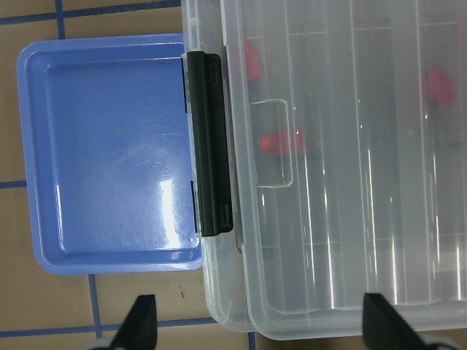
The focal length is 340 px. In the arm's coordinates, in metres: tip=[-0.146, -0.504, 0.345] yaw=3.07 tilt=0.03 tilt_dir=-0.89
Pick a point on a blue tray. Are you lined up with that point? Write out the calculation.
Blue tray: pixel (104, 123)
Going straight down, the gripper lands at: (249, 196)
Offset right in the image ~ -0.213 m
Offset up in the image ~ 0.111 m
Image right, in the arm's axes = (cos(yaw), sin(yaw)) = (cos(3.07), sin(3.07)) = (-0.997, 0.072)
Image up, in the arm's axes = (-sin(yaw), cos(yaw)) = (-0.072, -0.997)
Move = offset right * image right + offset up * image up = -0.213 * (-0.997, 0.072) + 0.111 * (-0.072, -0.997) = (0.204, -0.126) m
Goal = tip + move = (-0.146, -0.504) + (0.204, -0.126) = (0.058, -0.630) m
Length of the move = sqrt(0.204**2 + (-0.126)**2) = 0.240 m
Lined up (within 0.02 m)? 0.240 >= 0.02, so no
